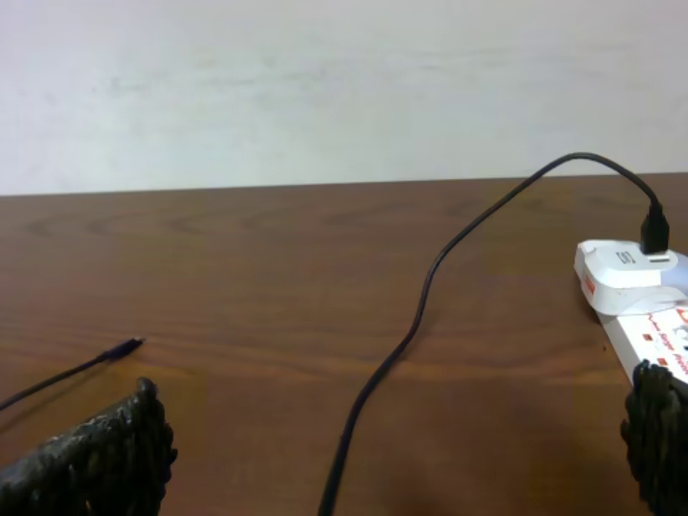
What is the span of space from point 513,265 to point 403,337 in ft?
0.452

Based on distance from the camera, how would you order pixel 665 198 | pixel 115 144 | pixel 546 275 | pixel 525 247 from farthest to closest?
1. pixel 115 144
2. pixel 665 198
3. pixel 525 247
4. pixel 546 275

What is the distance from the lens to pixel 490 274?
411mm

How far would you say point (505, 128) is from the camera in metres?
0.557

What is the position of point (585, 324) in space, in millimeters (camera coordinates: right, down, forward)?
(185, 51, 340)

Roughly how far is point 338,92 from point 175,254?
0.269 meters

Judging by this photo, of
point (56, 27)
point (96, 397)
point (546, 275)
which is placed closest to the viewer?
point (96, 397)

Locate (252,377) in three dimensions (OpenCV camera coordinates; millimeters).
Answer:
(-65, 86, 343)

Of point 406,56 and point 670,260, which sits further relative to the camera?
point 406,56

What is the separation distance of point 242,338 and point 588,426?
0.256 meters

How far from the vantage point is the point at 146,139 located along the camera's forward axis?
647 mm

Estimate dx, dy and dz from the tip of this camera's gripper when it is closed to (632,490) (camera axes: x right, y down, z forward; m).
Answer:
(0.143, 0.088, 0.135)

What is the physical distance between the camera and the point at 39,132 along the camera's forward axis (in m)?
0.670

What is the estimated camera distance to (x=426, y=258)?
0.449 m

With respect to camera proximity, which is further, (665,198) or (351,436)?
(665,198)

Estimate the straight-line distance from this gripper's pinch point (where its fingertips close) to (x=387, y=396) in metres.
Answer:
0.224

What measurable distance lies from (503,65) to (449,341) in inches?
13.86

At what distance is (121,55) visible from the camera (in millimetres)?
594

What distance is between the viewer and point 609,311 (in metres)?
0.309

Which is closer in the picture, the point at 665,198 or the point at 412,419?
the point at 412,419

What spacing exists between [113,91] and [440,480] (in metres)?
0.607

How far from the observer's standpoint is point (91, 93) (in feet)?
2.056

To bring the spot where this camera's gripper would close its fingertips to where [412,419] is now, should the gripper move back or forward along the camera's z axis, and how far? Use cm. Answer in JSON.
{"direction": "forward", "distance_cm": 19.7}

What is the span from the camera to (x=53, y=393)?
358 millimetres

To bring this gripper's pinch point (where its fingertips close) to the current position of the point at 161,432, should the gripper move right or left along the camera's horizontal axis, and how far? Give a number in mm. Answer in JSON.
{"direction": "left", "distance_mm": 45}

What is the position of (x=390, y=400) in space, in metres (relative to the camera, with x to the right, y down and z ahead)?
(0.031, 0.094, 0.306)

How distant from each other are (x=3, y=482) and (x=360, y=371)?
0.902 feet
